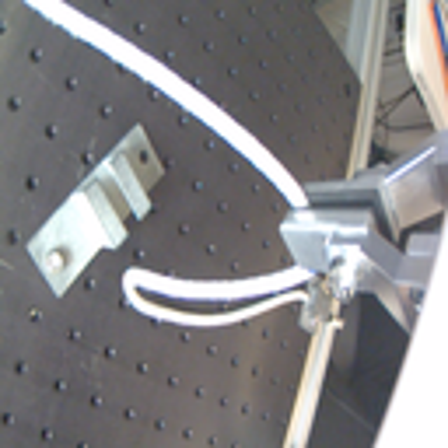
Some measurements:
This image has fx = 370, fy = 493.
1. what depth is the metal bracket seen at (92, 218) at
Roughly 19.3 cm.
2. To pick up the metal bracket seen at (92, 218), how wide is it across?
Best guess: 3.2 cm.
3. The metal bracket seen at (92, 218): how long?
Roughly 8.8 cm.
